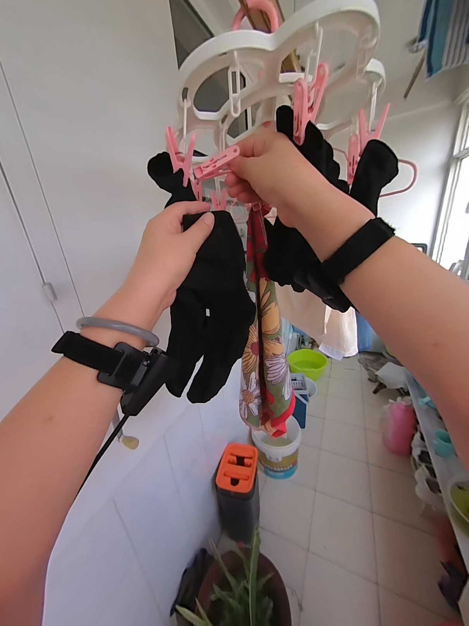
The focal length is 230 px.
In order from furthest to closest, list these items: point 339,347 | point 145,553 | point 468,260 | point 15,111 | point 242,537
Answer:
point 468,260 > point 242,537 > point 145,553 > point 339,347 > point 15,111

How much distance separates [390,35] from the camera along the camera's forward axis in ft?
4.23

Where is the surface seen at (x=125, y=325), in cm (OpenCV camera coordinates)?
(-9.6, 1.1, 20.2)

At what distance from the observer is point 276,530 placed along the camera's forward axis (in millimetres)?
1265

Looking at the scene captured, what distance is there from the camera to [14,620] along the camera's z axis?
0.466 feet

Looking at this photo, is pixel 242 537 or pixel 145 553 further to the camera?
pixel 242 537

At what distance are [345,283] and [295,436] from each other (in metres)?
1.64

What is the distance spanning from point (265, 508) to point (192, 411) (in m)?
0.97

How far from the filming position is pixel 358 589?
1063 mm

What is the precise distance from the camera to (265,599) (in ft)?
2.64

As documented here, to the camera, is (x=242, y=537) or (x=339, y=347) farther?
(x=242, y=537)

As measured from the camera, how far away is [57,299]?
0.43m

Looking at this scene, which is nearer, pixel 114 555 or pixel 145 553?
pixel 114 555

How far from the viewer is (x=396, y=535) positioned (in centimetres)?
120.3

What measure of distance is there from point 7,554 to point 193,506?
1093 mm

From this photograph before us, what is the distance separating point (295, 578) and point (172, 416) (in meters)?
1.08

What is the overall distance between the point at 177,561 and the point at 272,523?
62.6 centimetres

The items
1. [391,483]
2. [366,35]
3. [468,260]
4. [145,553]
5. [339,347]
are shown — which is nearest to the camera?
[366,35]

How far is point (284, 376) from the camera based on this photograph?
0.42 meters

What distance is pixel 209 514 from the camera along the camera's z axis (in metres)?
1.14

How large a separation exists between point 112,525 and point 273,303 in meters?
0.71

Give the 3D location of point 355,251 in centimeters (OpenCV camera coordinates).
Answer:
(10.3, -5.2, 19.5)

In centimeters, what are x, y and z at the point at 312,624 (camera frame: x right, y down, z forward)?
(33.0, 130.6, 96.1)
